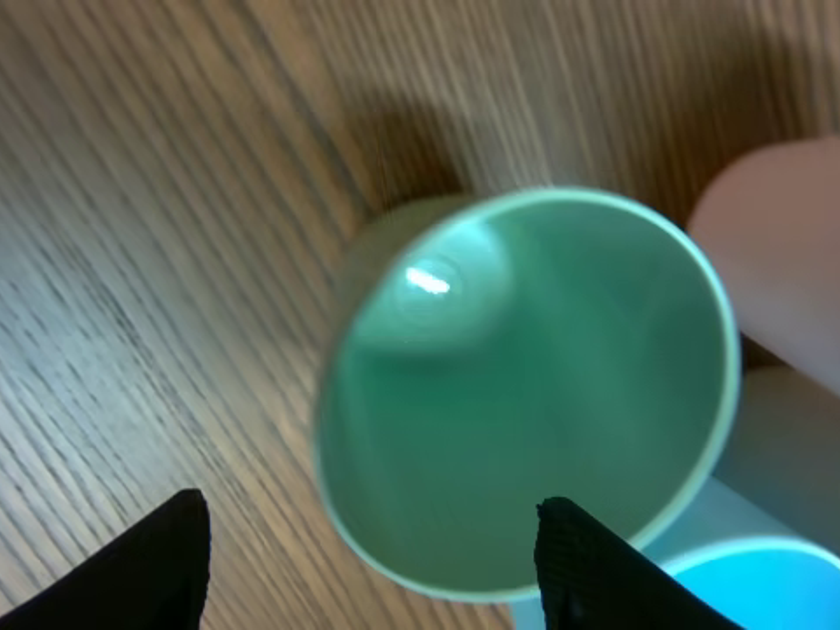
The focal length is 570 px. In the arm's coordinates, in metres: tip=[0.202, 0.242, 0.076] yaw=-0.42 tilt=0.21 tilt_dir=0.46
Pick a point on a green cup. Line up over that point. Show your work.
Green cup: at (529, 382)
Going straight down, the gripper lands at: (364, 476)
Offset right in the picture ~ 0.050 m
Offset up in the picture ~ -0.002 m
Picture right, in the arm's axes = (cos(yaw), sin(yaw)) = (cos(-0.42), sin(-0.42)) = (0.913, -0.408)
Picture up, in the arm's axes = (-sin(yaw), cos(yaw)) = (0.408, 0.913)
Move = offset right * picture right + offset up * picture up = 0.050 * (0.913, -0.408) + (-0.002) * (0.408, 0.913) = (0.045, -0.022) m
New position = tip + move = (0.202, 0.242) + (0.045, -0.022) = (0.247, 0.220) m
Distance to move = sqrt(0.045**2 + (-0.022)**2) = 0.050 m
Already lined up (within 0.02 m)? 0.050 >= 0.02, so no
